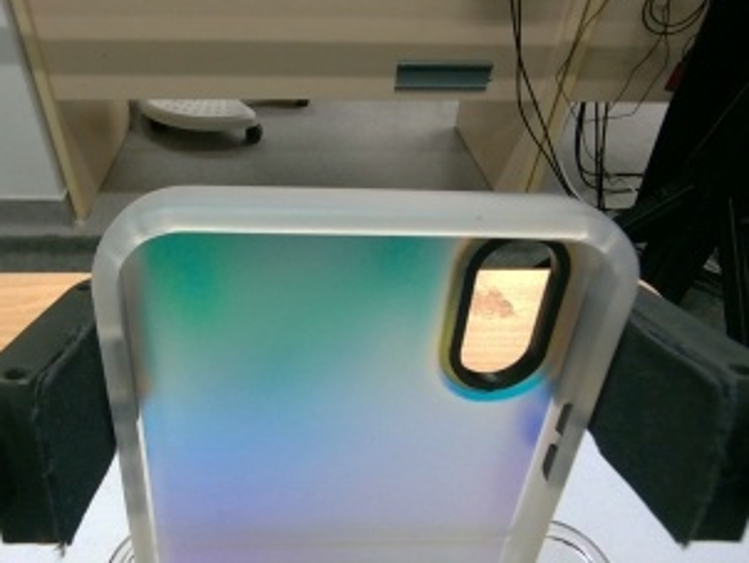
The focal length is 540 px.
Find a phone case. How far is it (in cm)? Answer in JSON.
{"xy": [318, 450], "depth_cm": 8.4}
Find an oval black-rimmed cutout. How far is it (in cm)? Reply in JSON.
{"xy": [479, 383], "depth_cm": 8.0}
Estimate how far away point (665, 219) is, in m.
1.065
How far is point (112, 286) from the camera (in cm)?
6.9
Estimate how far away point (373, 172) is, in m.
1.658
